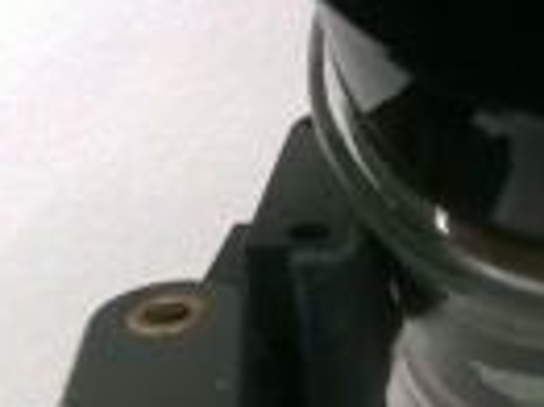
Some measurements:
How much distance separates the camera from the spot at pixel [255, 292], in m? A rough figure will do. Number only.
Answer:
0.07
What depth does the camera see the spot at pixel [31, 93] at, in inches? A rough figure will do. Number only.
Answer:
7
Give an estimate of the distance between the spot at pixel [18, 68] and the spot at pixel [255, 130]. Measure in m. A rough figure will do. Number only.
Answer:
0.04
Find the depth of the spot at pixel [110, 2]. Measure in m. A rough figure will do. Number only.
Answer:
0.17
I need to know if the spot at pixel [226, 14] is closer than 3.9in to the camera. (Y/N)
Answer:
N
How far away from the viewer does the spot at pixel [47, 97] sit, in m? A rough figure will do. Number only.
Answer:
0.17
